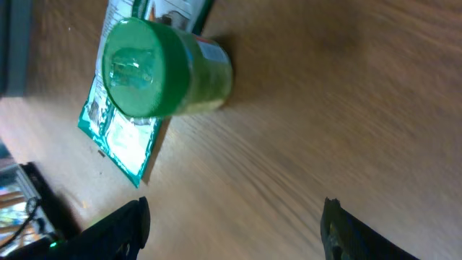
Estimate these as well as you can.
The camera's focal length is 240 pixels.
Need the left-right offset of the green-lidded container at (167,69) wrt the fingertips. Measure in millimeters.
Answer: Best guess: 37 mm left.
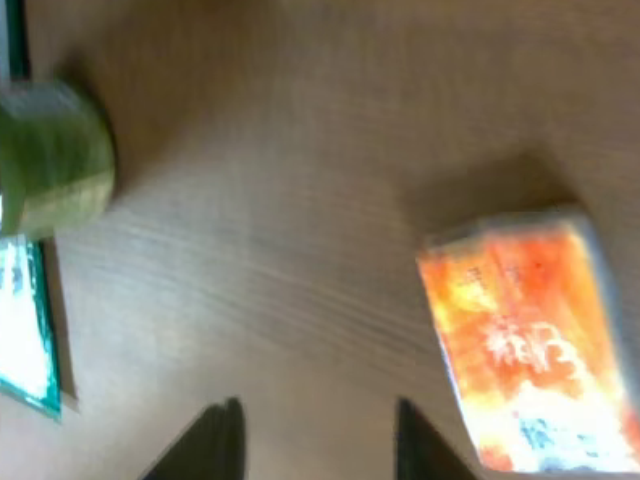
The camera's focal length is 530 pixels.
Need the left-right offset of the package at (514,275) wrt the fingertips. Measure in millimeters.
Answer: Best guess: 58 mm right.
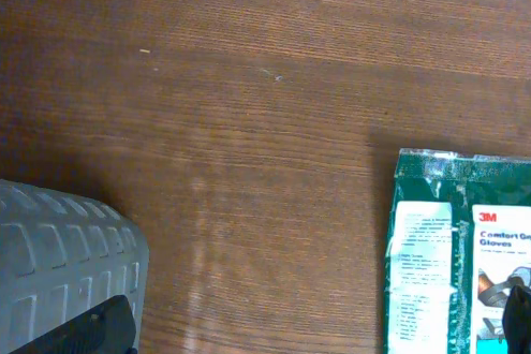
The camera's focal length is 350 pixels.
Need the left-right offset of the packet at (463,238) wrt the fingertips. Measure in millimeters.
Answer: Best guess: 132 mm right.
